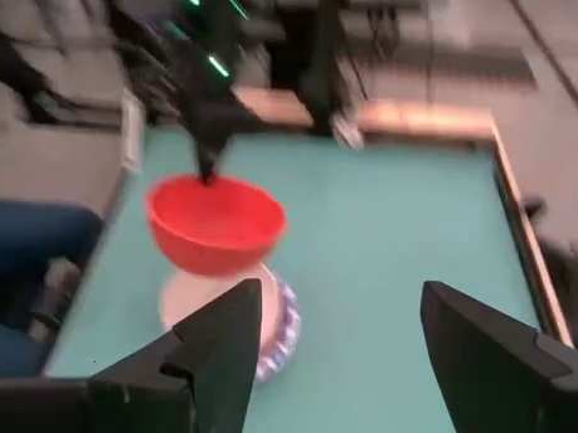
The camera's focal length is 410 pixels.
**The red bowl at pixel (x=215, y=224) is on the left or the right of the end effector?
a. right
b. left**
b. left

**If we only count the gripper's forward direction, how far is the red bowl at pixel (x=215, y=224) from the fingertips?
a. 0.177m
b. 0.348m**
b. 0.348m

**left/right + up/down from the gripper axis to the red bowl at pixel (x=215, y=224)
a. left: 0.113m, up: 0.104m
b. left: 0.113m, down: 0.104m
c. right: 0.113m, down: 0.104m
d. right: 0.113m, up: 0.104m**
b. left: 0.113m, down: 0.104m

